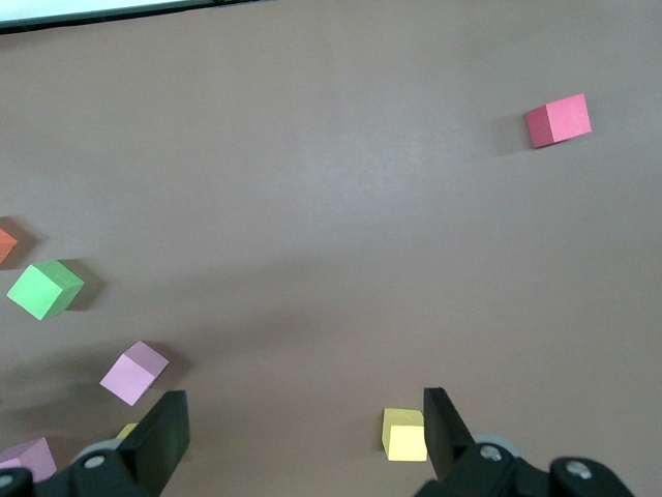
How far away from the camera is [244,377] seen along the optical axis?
0.671m

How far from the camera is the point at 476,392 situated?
694mm

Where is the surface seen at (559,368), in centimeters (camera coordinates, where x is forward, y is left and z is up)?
(69.7, -39.6, -20.7)

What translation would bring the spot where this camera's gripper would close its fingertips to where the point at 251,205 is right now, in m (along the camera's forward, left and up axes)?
(0.483, 0.121, 0.132)

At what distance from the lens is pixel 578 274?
0.683m

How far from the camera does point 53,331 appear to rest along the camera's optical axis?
64.9 centimetres

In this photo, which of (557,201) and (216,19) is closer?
(216,19)

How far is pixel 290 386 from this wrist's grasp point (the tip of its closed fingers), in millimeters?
544

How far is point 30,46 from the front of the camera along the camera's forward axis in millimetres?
609

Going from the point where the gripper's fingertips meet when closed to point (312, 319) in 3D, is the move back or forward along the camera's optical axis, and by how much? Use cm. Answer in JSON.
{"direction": "forward", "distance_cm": 50.4}

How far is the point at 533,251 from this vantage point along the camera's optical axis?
2.215ft

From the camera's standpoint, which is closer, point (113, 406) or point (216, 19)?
point (216, 19)

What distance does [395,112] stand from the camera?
2.117 feet

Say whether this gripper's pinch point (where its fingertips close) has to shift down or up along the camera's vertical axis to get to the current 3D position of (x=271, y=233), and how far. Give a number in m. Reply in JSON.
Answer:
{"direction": "up", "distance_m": 0.087}

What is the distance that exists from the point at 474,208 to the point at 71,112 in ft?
2.171

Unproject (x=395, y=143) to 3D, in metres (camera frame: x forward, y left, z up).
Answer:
(0.649, -0.101, 0.173)

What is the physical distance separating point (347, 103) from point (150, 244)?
1.282 ft

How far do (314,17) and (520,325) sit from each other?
61.2 centimetres

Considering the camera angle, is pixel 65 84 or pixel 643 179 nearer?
pixel 65 84

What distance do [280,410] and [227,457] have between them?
12.4cm

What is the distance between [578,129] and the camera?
604 millimetres

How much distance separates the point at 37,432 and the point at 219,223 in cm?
46.5

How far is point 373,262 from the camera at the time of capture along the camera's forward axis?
664mm

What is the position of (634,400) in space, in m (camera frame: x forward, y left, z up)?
(0.709, -0.539, -0.268)

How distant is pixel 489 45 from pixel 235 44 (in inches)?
16.04
